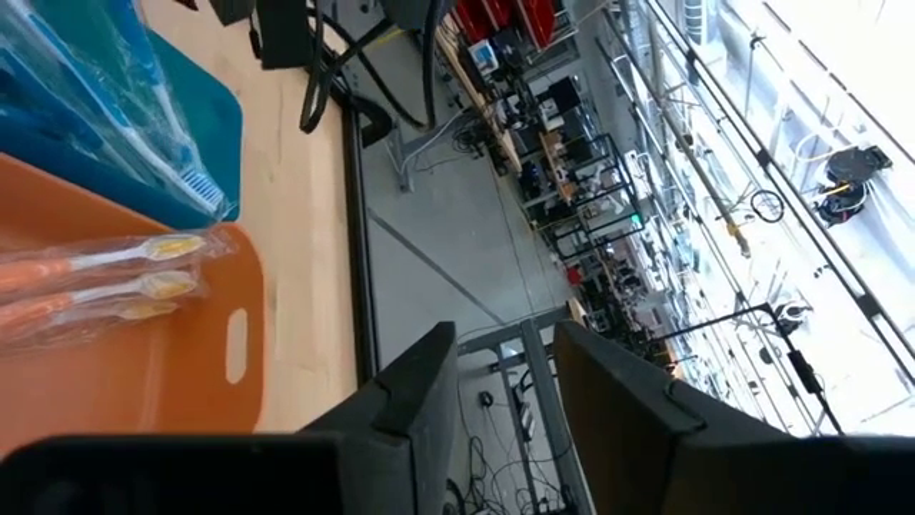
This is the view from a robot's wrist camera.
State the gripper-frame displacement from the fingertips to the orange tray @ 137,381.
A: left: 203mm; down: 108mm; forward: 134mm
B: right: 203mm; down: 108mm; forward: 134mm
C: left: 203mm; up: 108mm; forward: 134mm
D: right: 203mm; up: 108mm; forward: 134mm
A: left: 203mm; down: 108mm; forward: 134mm
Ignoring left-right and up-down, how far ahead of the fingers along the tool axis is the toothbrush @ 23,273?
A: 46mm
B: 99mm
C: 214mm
B: 99mm
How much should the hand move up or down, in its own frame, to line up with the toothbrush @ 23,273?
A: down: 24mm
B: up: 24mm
A: down: 24mm
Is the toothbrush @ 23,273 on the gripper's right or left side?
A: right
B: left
B: left
